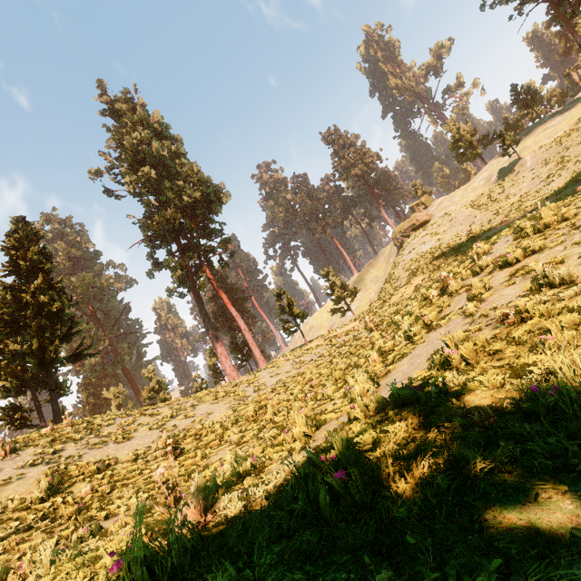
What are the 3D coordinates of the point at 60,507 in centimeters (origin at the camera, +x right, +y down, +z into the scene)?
(-603, 567, 761)

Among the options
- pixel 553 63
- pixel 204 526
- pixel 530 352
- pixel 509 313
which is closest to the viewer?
pixel 204 526

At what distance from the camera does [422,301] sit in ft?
39.8

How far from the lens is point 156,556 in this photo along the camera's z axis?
2125 mm

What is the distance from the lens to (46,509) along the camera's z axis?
786cm

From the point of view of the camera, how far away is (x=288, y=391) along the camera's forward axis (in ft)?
42.0

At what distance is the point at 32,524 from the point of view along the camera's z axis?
716 cm

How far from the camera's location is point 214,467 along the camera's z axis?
7805mm

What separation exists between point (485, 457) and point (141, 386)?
3364 inches

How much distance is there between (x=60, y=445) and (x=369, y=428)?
13423mm

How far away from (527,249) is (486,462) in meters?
7.66

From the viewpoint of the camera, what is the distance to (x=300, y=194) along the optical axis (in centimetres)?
7088

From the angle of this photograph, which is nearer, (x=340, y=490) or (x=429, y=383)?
(x=340, y=490)

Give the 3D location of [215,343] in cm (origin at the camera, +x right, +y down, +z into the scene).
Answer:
(-841, 596, 3262)

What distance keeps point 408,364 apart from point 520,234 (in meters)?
6.76

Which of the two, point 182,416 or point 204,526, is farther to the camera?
point 182,416

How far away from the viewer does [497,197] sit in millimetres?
27656

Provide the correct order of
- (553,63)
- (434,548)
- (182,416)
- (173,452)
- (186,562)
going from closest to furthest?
(434,548), (186,562), (173,452), (182,416), (553,63)

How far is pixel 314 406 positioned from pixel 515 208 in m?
24.4

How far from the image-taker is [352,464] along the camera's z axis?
2748 mm

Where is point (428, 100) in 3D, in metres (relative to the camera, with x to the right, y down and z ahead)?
(36.10, -49.59, 75.75)

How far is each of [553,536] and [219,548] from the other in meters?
2.23

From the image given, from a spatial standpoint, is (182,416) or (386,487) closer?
(386,487)
